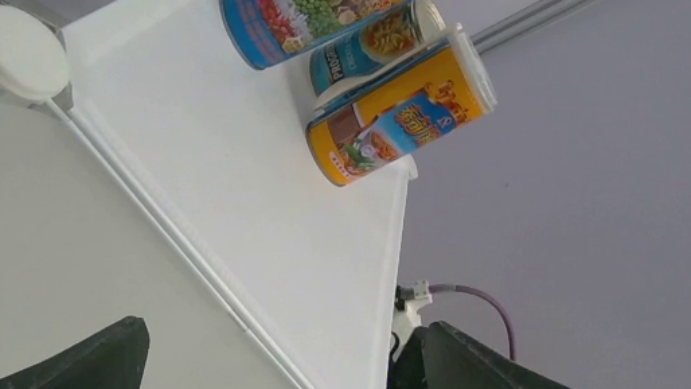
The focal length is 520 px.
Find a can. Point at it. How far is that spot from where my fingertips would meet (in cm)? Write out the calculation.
Where the fingertips would meet: pixel (279, 329), depth ≈ 14.9 cm
Can: pixel (437, 89), depth ≈ 38.8 cm
Ahead = object depth - fingertip depth = 38.8 - 14.9 = 23.9 cm
Right of the fingertips ≈ 11.2 cm
Down from the fingertips ≈ -14.9 cm
Total distance = sqrt(ahead^2 + right^2 + down^2) = sqrt(23.9^2 + 11.2^2 + (-14.9)^2) = 30.3 cm
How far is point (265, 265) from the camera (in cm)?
30.5
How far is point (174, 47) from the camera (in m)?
0.305
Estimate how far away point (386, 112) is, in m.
0.409
